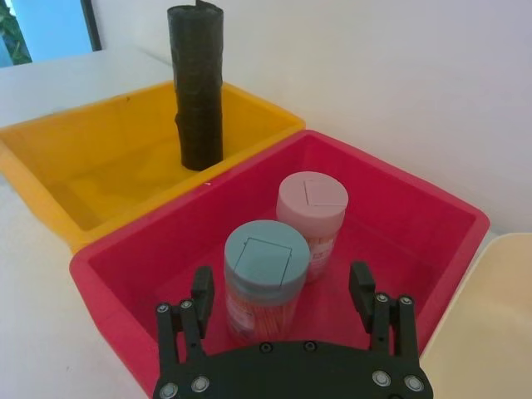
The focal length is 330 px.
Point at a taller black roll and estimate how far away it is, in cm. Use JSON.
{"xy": [196, 25], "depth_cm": 27.0}
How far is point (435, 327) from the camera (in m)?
0.17
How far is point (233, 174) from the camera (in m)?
0.26
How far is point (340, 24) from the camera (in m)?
0.35
